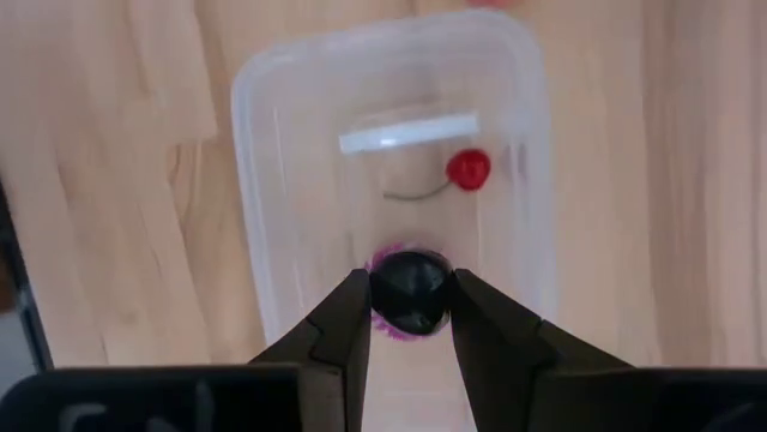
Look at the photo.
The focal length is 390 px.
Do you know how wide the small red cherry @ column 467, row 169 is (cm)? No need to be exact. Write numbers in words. Two centimetres.
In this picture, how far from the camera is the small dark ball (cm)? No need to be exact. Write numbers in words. Ten centimetres.
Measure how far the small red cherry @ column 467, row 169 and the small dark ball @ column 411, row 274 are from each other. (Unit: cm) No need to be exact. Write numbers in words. Twelve centimetres.
